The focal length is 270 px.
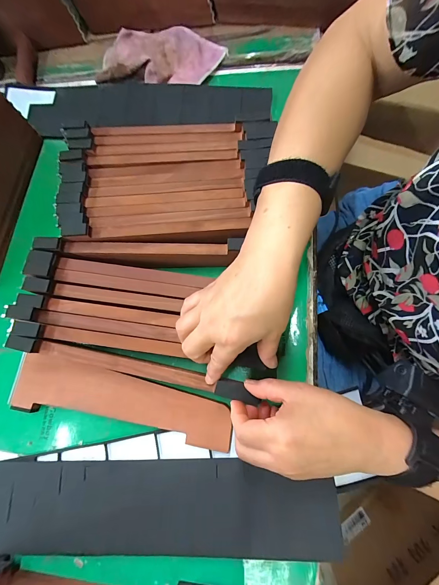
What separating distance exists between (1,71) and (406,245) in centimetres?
84.9

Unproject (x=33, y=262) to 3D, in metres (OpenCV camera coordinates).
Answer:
(-0.231, -0.037, 0.335)

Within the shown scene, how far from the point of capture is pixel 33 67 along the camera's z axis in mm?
559

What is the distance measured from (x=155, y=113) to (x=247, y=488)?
2.015ft

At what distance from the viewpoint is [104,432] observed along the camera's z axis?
35.0 cm

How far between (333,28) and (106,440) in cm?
50.9

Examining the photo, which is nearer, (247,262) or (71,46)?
(247,262)

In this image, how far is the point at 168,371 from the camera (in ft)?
1.013

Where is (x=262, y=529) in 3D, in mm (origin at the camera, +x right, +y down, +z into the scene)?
(46, 254, 289)

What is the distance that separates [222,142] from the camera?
383 millimetres

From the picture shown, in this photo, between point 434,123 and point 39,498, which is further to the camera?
point 434,123

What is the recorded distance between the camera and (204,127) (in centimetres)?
38.8

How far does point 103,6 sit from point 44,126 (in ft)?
0.808

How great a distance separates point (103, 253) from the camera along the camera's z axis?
1.153ft

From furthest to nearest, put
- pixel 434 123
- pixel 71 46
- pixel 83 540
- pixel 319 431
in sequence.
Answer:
pixel 434 123 > pixel 71 46 > pixel 83 540 > pixel 319 431

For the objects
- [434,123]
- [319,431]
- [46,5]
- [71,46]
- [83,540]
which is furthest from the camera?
[434,123]

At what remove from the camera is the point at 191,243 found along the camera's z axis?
1.139 feet

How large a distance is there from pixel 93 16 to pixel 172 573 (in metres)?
0.915

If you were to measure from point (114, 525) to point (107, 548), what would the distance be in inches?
1.12

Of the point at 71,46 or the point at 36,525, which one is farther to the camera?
the point at 71,46

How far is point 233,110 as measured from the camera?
1.577ft

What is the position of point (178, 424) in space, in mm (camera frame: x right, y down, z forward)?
(-49, 158, 323)

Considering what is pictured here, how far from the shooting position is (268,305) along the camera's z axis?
230mm
